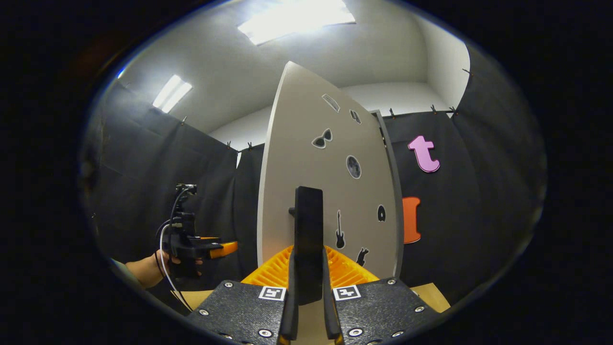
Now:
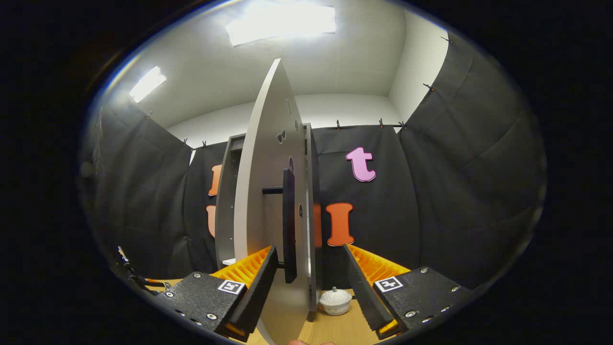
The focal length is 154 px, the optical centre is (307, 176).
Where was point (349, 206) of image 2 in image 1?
[417, 200]
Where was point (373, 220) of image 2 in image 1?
[439, 213]
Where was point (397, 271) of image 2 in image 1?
on the gripper
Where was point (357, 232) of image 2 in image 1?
[424, 228]
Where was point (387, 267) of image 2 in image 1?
on the gripper
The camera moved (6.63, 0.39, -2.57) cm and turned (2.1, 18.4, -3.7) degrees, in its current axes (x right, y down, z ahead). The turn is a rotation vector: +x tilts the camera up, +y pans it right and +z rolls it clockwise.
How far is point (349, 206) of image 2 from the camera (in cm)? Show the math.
Match in image 1: (417, 200)
Lens distortion: too large to triangulate
Depth by eye ≈ 58.1 cm
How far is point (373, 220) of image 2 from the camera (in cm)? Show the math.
Match in image 1: (439, 213)
Lens distortion: too large to triangulate
Depth by eye ≈ 55.5 cm
